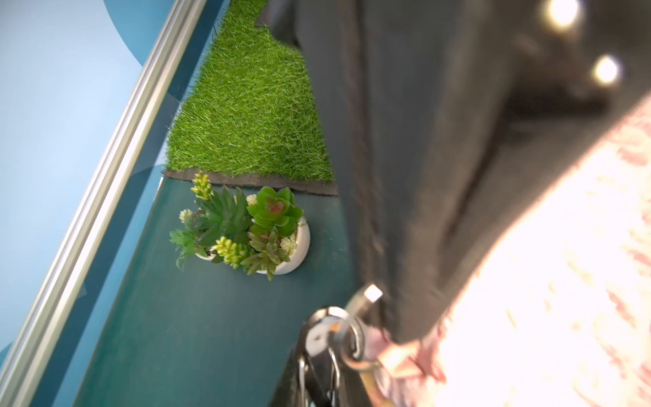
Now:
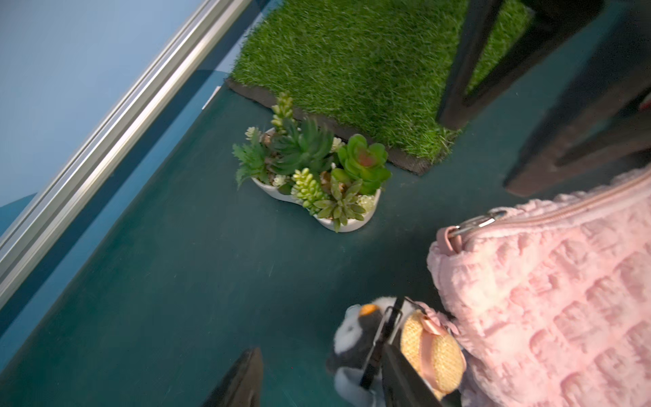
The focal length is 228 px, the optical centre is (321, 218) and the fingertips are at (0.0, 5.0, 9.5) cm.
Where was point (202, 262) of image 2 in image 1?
[178, 345]
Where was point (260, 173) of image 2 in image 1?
[197, 249]
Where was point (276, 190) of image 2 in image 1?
[214, 259]
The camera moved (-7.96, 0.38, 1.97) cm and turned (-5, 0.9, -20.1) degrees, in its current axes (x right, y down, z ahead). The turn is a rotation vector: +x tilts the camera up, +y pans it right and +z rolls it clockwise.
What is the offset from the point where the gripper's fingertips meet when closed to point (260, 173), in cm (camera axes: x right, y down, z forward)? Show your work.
In image 1: (197, 249)
Lens distortion: small
With the camera's turn undone = (197, 249) rotated by (5, -0.9, 20.1) degrees = (193, 184)
Shift in x = 193 - 260 = -67 px
Pixels from centre = 193 - 321 = -128 px
Depth = (focal length × move right - pixels from centre × move ahead) / shift = (228 × (-7.96) - (-128) × 1.97) / (-67) = (-1814.88 - (-252.16)) / (-67) = -1562.72 / (-67) = 23.3 cm
Right of the camera ≈ -6.3 cm
Down from the camera ≈ -4.3 cm
Offset = (right, down, depth) - fingertips = (-6.3, -4.3, 23.3) - (0.0, 5.0, 9.5) = (-6.3, -9.3, 13.8) cm
Would closing now pinch that exact spot? no
